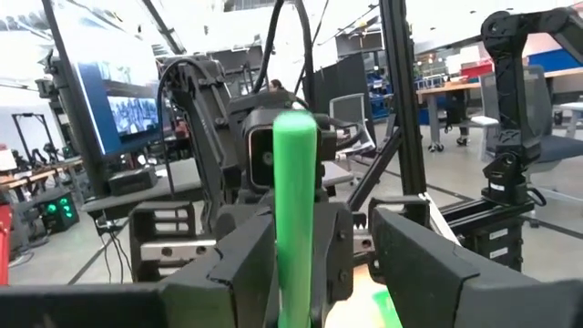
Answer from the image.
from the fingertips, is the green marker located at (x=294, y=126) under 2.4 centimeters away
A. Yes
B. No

B.

